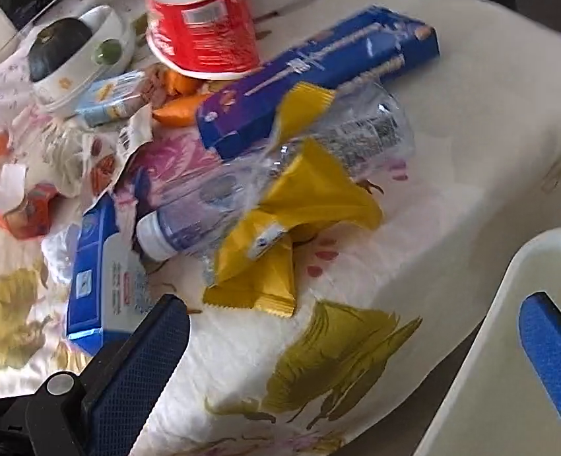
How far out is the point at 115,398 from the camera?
3.05 inches

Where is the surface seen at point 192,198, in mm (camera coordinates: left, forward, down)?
(53, 240, -17)

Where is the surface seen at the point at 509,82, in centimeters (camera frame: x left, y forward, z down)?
(-15.5, 23.5, -9.9)

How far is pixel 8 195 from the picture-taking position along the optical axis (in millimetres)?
367

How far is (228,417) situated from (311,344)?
2.86 inches

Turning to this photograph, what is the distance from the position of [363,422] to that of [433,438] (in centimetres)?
13.0

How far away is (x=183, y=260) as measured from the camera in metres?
0.28

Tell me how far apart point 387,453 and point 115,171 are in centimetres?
43.1

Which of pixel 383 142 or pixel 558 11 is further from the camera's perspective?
pixel 558 11

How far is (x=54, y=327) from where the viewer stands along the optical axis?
0.31 m

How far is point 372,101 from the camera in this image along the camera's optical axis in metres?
0.21

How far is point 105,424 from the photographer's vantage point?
7.2 centimetres

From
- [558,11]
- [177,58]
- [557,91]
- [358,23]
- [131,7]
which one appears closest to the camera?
[557,91]

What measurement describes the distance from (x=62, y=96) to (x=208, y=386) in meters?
0.41

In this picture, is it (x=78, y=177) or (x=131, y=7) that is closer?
(x=78, y=177)

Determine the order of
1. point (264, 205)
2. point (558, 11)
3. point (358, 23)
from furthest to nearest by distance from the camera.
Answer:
point (558, 11) > point (358, 23) > point (264, 205)

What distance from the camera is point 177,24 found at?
308 mm

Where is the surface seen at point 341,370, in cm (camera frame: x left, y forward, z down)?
(-3.8, 25.8, 9.5)

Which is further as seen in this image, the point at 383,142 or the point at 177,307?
the point at 383,142

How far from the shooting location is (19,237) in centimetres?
36.6

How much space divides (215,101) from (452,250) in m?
0.20

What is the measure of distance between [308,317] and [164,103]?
28.7 centimetres

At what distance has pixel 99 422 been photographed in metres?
0.07
